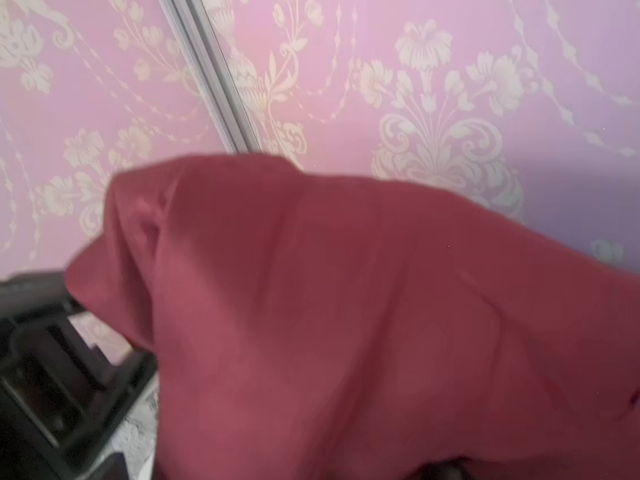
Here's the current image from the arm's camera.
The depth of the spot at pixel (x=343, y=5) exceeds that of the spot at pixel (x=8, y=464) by 259 millimetres.
